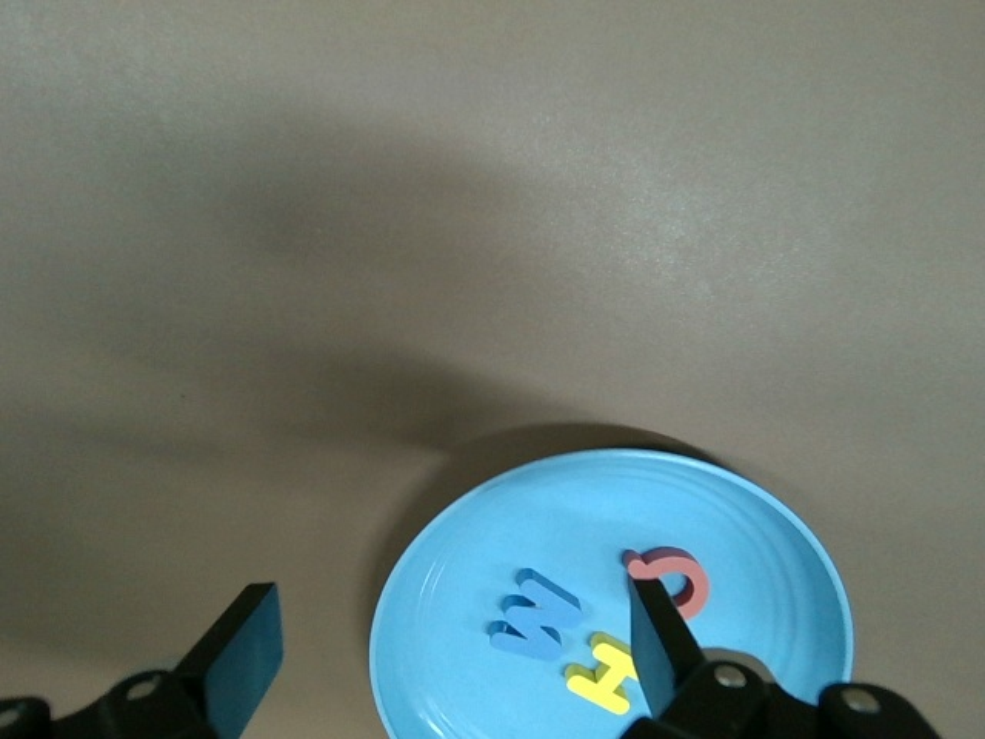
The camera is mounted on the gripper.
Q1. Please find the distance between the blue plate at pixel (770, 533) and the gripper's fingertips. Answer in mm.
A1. 144

